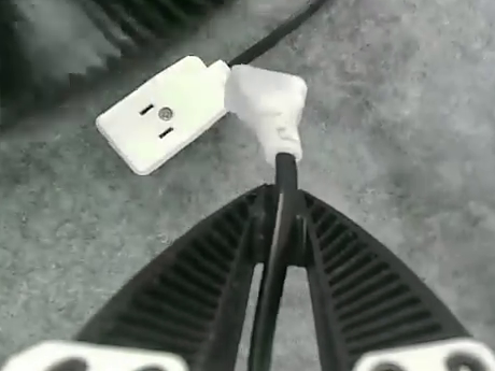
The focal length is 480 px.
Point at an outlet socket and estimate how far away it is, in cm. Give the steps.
Position in the image: (159, 125)
Opposite edges: (115, 151), (228, 69)
Apparent size = sqrt((228 - 115)^2 + (151 - 69)^2) = 140 px
Actual size ≈ 5.6 cm
Depth = focal length * actual size / apparent size = 480 * 5.6 / 140 = 19.2 cm
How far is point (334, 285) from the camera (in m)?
0.097
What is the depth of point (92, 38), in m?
0.207
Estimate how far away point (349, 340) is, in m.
0.084
